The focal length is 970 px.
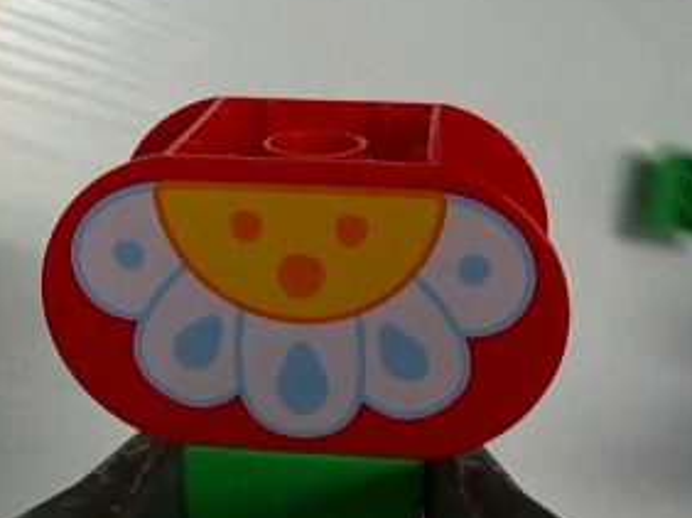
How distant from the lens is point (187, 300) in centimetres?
11.2

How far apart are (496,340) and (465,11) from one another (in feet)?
0.729

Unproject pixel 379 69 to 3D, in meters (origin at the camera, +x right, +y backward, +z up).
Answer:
(0.010, -0.294, 0.056)

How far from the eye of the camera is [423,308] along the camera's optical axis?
109mm

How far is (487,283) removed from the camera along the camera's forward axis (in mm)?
109

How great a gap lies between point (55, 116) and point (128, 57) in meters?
0.025

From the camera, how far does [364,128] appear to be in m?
0.129

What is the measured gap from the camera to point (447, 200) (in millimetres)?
108

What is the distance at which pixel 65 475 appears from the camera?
0.797 feet

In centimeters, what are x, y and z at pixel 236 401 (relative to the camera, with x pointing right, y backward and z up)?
(-1.3, -11.4, -1.7)

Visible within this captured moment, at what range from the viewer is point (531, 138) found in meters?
0.341

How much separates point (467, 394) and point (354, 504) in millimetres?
26

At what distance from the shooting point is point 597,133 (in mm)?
364

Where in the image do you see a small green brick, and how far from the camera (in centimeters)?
[303, 506], 12.8 centimeters

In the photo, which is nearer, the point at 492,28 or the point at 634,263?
the point at 492,28

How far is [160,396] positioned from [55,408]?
0.137 metres

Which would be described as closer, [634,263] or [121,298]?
[121,298]

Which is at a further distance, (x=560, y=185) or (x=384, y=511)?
(x=560, y=185)

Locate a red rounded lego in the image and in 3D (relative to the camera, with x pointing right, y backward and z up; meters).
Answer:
(307,278), at (-0.004, -0.109, -0.002)
